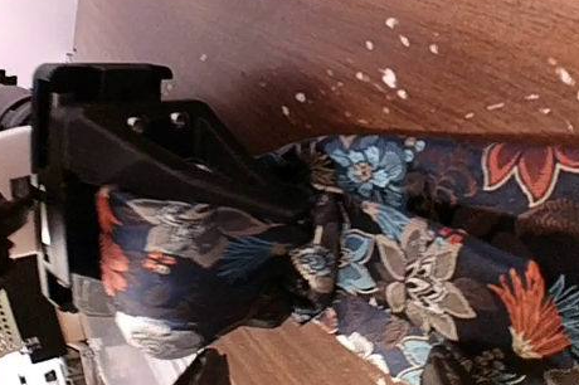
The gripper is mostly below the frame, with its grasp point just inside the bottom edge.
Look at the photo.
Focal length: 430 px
Robot: what's my move to the blue patterned fabric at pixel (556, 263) in my own frame, on all axes?
A: left by 47 millimeters; up by 34 millimeters; back by 4 millimeters
B: right by 47 millimeters; down by 34 millimeters; back by 4 millimeters
C: left by 47 millimeters; down by 34 millimeters; back by 4 millimeters
D: right by 47 millimeters; up by 34 millimeters; back by 4 millimeters

D

